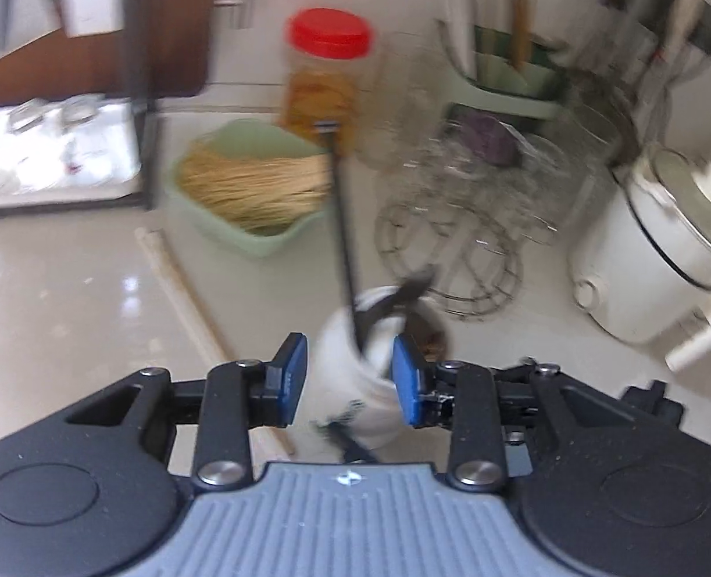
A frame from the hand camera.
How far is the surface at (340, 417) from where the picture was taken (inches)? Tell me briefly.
The camera sees the surface at (340, 417) at a depth of 10.6in.
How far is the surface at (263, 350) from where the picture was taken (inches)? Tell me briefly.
From the viewpoint of this photo, the surface at (263, 350) is 14.2in away.
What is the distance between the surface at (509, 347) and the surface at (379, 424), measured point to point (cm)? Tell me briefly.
From the surface at (509, 347) to the surface at (379, 424) it is 21.8cm.
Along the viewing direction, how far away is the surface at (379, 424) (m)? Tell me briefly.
The surface at (379, 424) has a depth from the camera of 0.254m.
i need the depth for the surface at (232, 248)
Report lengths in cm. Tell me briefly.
The distance from the camera to the surface at (232, 248) is 40.7cm.
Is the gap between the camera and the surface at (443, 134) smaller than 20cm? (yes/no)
No
